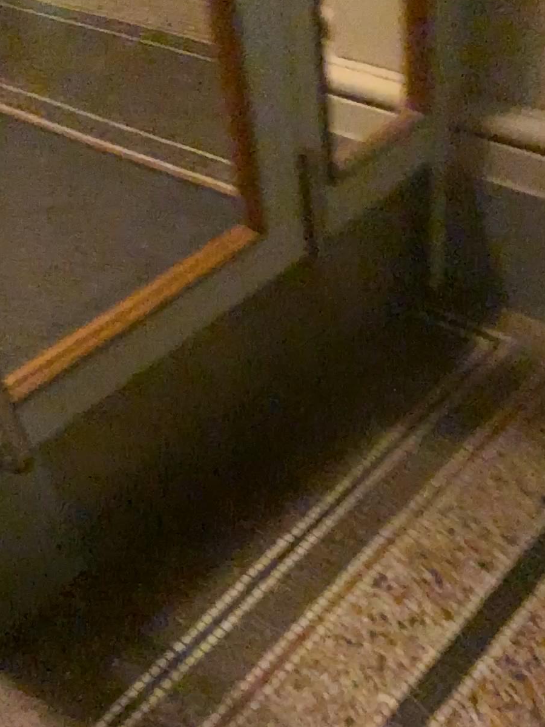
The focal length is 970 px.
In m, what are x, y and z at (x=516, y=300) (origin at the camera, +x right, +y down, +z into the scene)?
(0.52, -0.13, 2.04)

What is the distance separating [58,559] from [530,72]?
1219 millimetres

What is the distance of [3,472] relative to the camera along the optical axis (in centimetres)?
144

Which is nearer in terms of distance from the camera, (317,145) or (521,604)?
(521,604)

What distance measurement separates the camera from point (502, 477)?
68.1 inches

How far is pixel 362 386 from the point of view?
77.1 inches

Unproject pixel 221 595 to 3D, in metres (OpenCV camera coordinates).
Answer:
(-0.09, 0.39, 1.61)

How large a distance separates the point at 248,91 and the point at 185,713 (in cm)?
98

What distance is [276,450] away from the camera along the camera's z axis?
6.08 feet

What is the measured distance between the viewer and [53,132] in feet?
9.70

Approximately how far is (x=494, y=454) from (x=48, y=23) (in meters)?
2.67

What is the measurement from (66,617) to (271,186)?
81cm

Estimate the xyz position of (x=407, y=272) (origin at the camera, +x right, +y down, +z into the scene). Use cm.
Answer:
(30, -20, 212)

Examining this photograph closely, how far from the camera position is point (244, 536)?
1.70 m

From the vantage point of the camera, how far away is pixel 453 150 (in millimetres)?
1978

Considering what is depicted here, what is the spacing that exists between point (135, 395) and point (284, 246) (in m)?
0.40

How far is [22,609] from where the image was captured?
1.61 metres

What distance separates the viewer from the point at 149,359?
1617mm

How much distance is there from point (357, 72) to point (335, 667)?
4.07 ft
